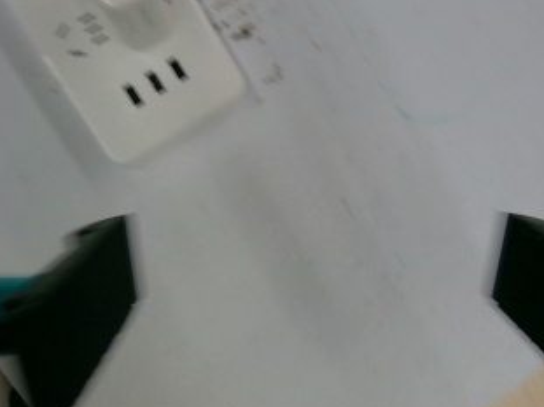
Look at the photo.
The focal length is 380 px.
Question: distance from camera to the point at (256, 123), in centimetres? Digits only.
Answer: 24.2

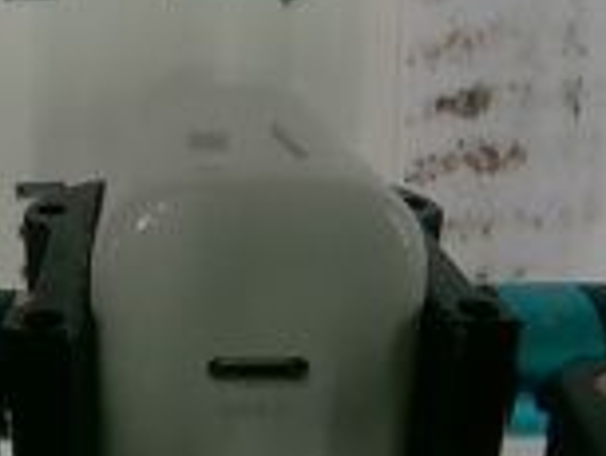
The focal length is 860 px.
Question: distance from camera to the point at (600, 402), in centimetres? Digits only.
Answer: 7.5

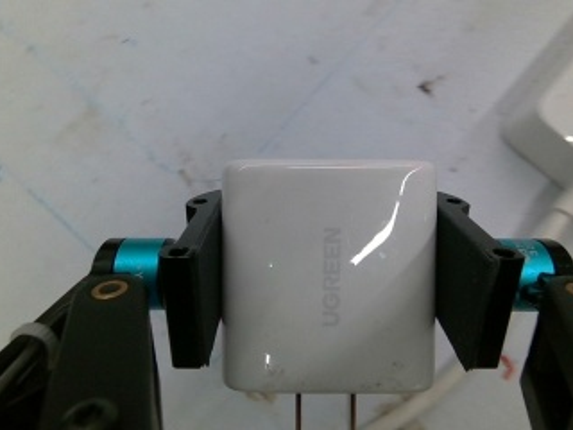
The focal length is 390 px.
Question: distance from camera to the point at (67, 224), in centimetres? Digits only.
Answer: 19.1

